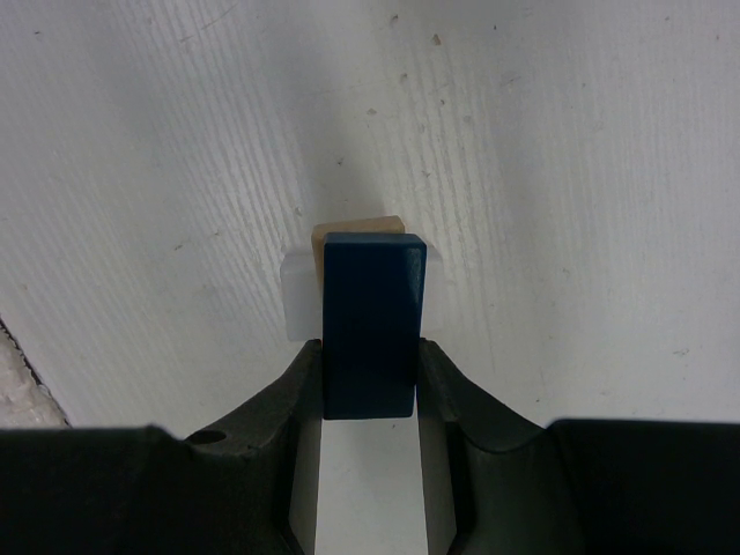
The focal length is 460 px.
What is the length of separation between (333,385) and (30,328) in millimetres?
124

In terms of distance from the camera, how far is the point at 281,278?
16.9cm

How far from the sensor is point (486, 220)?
6.70 inches

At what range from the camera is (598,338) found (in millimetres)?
193

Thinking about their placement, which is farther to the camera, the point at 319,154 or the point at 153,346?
the point at 153,346

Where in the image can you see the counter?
(555,174)

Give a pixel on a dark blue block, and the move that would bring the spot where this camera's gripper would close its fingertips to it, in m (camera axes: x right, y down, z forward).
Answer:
[371, 306], offset (-0.001, -0.011, -0.017)

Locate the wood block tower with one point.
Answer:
(324, 229)

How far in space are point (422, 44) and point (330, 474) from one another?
7.08 inches

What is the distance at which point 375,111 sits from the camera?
15.4cm

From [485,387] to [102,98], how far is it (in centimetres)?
18.0

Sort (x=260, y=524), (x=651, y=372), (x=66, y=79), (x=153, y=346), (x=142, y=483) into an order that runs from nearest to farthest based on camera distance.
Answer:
(x=142, y=483) < (x=260, y=524) < (x=66, y=79) < (x=153, y=346) < (x=651, y=372)

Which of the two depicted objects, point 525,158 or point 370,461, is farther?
point 370,461

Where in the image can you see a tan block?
[370,224]

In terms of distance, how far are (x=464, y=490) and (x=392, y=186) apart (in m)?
0.124

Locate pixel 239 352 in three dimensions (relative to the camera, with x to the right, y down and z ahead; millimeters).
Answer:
(-56, 27, 182)

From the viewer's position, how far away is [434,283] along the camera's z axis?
6.98 inches

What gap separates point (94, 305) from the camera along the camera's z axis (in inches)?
6.72

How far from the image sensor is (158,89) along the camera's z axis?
0.147 meters

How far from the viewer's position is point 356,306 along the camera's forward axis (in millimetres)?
132

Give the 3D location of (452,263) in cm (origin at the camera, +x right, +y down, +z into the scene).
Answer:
(2.8, -0.8, 17.6)
